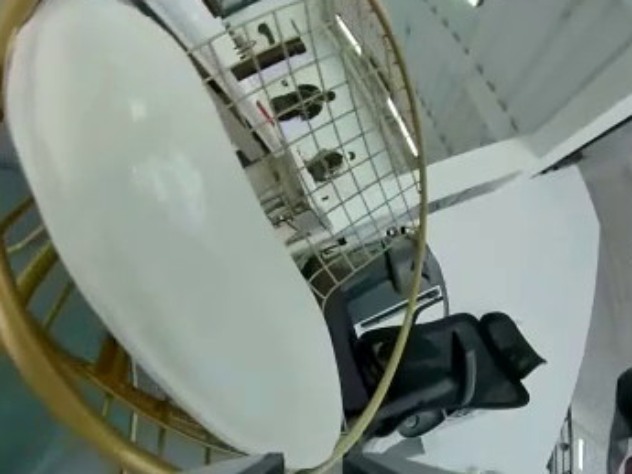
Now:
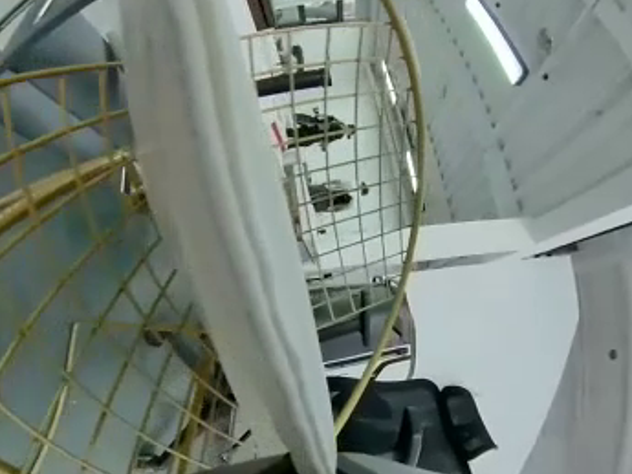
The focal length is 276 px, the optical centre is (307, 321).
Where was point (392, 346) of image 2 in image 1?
[424, 291]
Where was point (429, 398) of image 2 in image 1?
[470, 329]
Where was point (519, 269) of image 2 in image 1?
[530, 189]
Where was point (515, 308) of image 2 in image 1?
[534, 229]
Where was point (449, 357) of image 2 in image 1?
[481, 291]
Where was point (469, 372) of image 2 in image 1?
[504, 300]
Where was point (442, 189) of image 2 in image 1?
[432, 127]
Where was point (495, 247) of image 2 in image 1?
[500, 172]
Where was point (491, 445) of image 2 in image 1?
[540, 360]
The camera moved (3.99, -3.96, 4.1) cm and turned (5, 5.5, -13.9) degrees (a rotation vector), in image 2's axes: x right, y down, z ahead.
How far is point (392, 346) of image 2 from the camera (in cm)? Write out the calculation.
Same point in image 1: (424, 291)
Lens distortion: small
Corrected for the turn = (424, 291) rotated by (-5, -5.5, 13.9) degrees = (395, 340)
Disparity in y = 340 - 346 = -6 px, too small to triangulate
Estimated depth ≈ 164.3 cm
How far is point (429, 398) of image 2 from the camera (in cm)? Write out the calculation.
Same point in image 1: (470, 329)
Lens distortion: too large to triangulate
Estimated depth ≈ 110.2 cm
